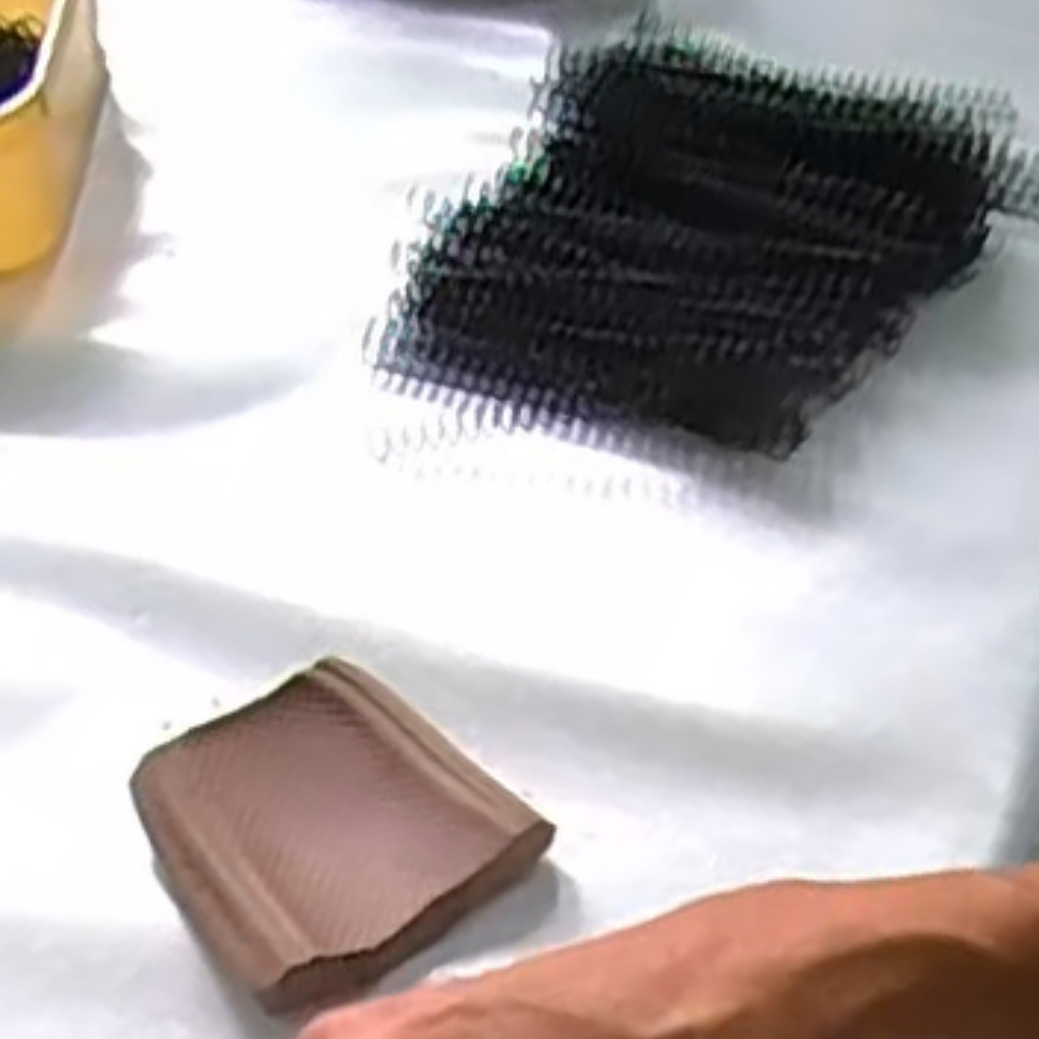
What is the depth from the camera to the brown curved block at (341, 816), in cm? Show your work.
Edge pixels: (193, 939), (466, 754)
Actual size across the view ≈ 8.8 cm
Apparent size = √((466 − 193)² + (939 − 754)²) = 330 px
Focal length ≈ 1740 px
Depth = focal length × actual size ÷ apparent size = 1740 × 8.8 ÷ 330 = 46.4 cm
